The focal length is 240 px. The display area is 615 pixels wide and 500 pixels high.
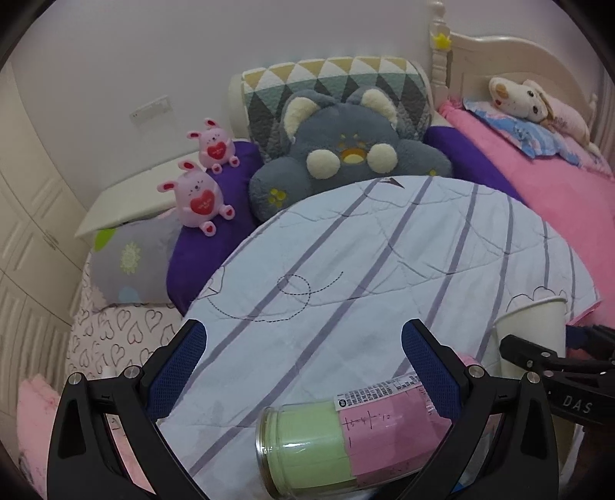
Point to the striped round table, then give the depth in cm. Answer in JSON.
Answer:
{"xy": [384, 262], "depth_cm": 21.1}

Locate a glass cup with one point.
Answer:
(358, 435)

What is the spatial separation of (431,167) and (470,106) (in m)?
0.544

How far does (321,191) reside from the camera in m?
0.670

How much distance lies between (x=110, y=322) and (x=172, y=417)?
0.873 meters

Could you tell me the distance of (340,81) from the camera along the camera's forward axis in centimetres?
63.2

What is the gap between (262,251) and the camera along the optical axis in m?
0.240

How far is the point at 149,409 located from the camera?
0.053 m

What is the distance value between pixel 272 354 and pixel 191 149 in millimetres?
1117

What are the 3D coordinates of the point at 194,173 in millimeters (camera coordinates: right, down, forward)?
(-220, -161, 429)

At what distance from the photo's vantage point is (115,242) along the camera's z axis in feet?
2.372

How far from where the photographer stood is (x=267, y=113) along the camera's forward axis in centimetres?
68.6

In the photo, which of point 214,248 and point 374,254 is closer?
point 374,254

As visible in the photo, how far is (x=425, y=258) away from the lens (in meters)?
0.206

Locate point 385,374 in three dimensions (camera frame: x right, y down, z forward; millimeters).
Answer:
(62, 91, 152)

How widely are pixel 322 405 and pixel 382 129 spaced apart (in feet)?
2.308

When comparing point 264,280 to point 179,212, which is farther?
point 179,212

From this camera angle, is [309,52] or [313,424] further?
[309,52]

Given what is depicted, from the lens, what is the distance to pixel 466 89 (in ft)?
2.199

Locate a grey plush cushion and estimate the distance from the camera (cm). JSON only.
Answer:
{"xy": [342, 154], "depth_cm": 63.1}

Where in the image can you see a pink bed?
(557, 200)
